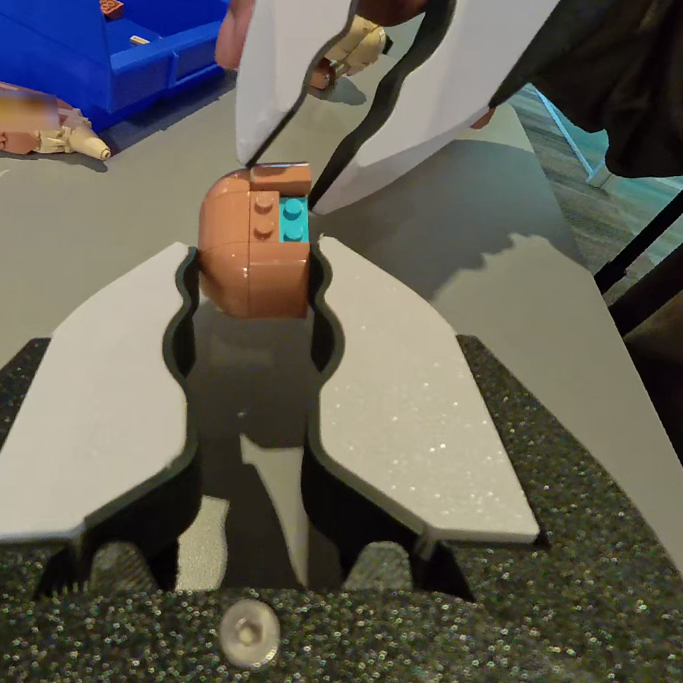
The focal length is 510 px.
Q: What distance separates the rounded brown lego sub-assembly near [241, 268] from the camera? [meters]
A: roughly 0.130 m
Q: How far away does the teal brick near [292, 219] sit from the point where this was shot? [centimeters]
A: roughly 13.8 cm
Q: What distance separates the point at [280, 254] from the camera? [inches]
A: roughly 5.2 in
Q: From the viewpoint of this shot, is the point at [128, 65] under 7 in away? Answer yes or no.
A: no
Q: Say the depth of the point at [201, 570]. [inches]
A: roughly 6.3 in
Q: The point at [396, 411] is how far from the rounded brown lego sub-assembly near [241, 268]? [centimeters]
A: roughly 6.5 cm
